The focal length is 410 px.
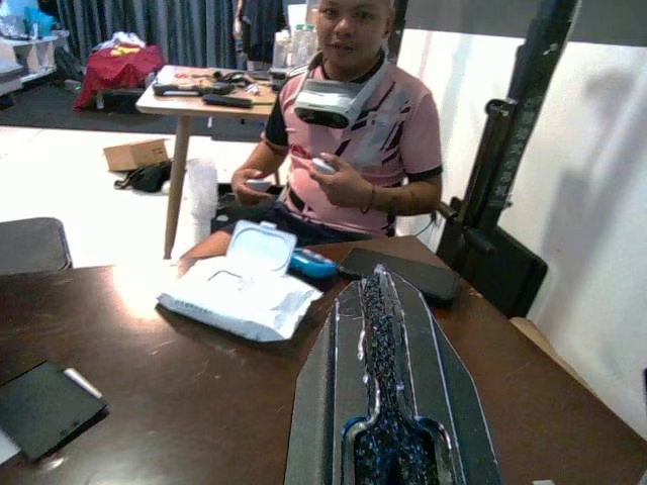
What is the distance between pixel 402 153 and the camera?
938mm

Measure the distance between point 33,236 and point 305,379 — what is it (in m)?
1.074

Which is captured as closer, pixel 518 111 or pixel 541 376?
pixel 541 376

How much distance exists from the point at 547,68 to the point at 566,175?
256 mm

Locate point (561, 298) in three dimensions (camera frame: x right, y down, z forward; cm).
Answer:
(53.3, 13.6, 92.1)

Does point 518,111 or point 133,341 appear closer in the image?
point 133,341

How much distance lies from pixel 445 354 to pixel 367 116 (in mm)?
888

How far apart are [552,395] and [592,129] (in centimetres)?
65.2

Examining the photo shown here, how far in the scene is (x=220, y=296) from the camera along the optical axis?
434 millimetres

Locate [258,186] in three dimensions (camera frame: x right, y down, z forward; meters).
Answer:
(-0.157, -0.120, 0.931)

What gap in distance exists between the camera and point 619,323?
803 mm

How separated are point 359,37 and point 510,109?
328mm

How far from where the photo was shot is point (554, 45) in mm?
734

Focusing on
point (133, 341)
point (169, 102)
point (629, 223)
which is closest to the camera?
point (133, 341)

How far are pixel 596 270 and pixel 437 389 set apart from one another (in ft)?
3.096

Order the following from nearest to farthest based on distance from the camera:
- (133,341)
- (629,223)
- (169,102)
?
(133,341)
(629,223)
(169,102)

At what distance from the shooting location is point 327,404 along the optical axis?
69 mm

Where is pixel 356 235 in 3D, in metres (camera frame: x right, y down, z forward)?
(0.066, -0.007, 0.920)

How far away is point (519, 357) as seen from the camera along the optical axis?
46.1 centimetres

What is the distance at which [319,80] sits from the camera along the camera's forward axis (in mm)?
920

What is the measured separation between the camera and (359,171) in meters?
0.939

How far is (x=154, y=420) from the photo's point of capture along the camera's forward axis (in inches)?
13.05
